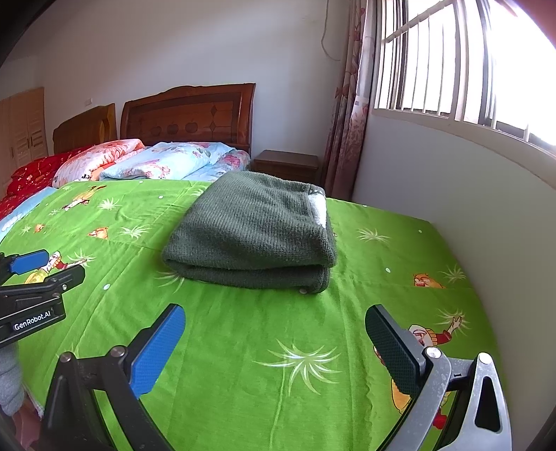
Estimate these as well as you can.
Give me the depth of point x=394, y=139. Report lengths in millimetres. 752 mm
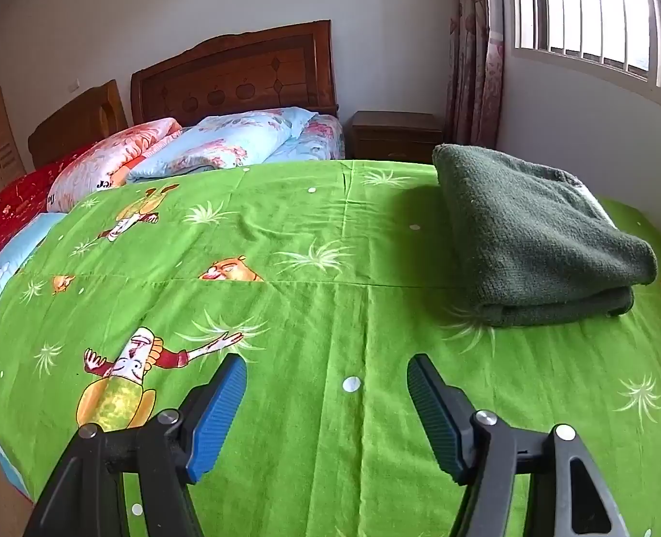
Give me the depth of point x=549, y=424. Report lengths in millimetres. 138 mm
